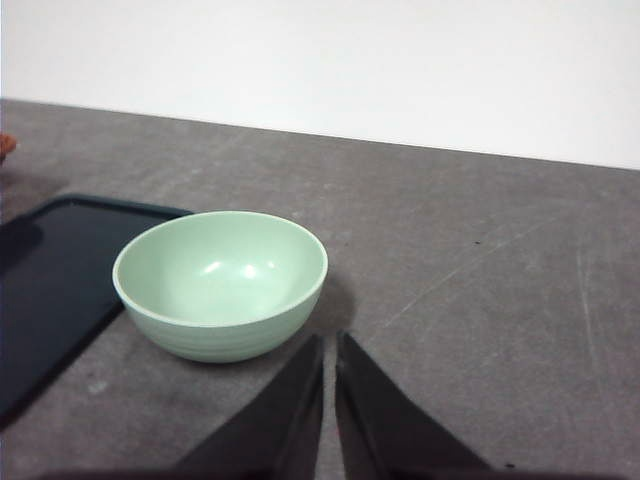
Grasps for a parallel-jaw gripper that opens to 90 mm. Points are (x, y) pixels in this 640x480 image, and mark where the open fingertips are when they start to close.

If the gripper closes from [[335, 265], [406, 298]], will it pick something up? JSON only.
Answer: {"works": false, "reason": "misses"}

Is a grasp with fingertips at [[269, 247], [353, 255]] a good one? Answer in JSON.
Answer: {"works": false, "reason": "finger_hits_object"}

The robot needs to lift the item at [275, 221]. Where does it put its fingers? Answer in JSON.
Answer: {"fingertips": [[278, 302], [356, 301]]}

